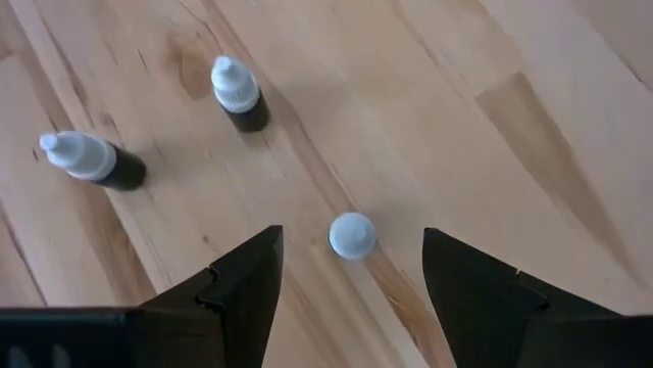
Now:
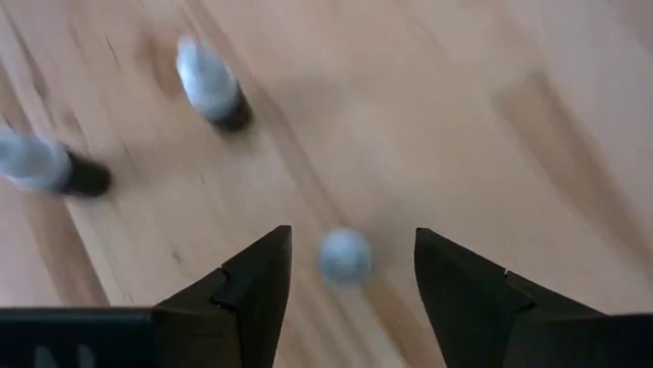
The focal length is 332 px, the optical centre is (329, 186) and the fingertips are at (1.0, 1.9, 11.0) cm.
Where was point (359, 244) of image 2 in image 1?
[365, 227]
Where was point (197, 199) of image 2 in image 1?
[223, 190]
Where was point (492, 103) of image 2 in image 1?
[479, 104]
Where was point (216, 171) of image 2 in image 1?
[239, 165]
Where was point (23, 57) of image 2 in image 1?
[61, 62]
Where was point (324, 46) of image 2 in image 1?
[330, 49]
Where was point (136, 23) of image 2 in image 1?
[162, 34]
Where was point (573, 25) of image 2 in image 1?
[550, 32]
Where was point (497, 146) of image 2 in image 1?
[485, 143]
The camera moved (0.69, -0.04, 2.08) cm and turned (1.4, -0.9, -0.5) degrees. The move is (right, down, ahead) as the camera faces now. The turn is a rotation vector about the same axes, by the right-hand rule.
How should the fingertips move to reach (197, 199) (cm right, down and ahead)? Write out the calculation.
Match in image 1: (223, 190)
Lens distortion: small
Corrected for the turn = (223, 190) rotated by (-1.4, 0.9, 0.5) degrees = (229, 197)
Parallax in x = 229 - 197 = 32 px
Pixels from centre = 229 - 329 = -100 px
Depth = (focal length × move right - pixels from centre × move ahead) / parallax = (332 × 0.69 - (-100) × 2.08) / 32 = (229.08 - (-208)) / 32 = 437.08 / 32 = 13.7 cm
Right of the camera = (x - centre x) × depth / focal length = (197 - 329) × 13.7 / 332 = -5.4 cm
Down from the camera = (y - centre y) × depth / focal length = (199 - 186) × 13.7 / 332 = 0.5 cm
Offset = (right, down, depth) - fingertips = (-5.4, 0.5, 13.7) - (1.0, 1.9, 11.0) = (-6.4, -1.4, 2.7) cm
Between the fingers? no
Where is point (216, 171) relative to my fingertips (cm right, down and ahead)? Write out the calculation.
Match in image 1: (239, 165)
Lens distortion: small
Corrected for the turn = (239, 165) rotated by (-1.4, 0.9, 0.5) degrees = (245, 172)
Parallax in x = 245 - 216 = 29 px
Pixels from centre = 245 - 329 = -84 px
Depth = (focal length × move right - pixels from centre × move ahead) / parallax = (332 × 0.69 - (-84) × 2.08) / 29 = (229.08 - (-174.72)) / 29 = 403.8 / 29 = 13.9 cm
Right of the camera = (x - centre x) × depth / focal length = (216 - 329) × 13.9 / 332 = -4.7 cm
Down from the camera = (y - centre y) × depth / focal length = (171 - 186) × 13.9 / 332 = -0.6 cm
Offset = (right, down, depth) - fingertips = (-4.7, -0.6, 13.9) - (1.0, 1.9, 11.0) = (-5.7, -2.5, 2.9) cm
Between the fingers? no
